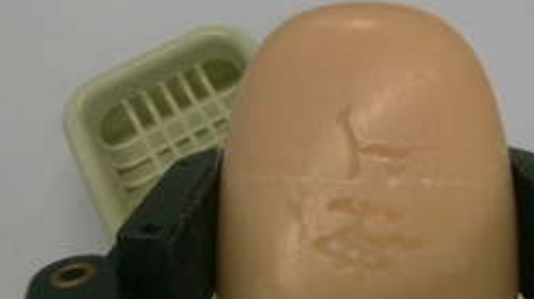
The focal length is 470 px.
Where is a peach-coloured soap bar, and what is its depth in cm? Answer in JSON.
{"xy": [369, 285], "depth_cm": 7.3}
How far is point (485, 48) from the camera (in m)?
0.235
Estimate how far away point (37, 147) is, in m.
0.218
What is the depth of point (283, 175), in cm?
8.1
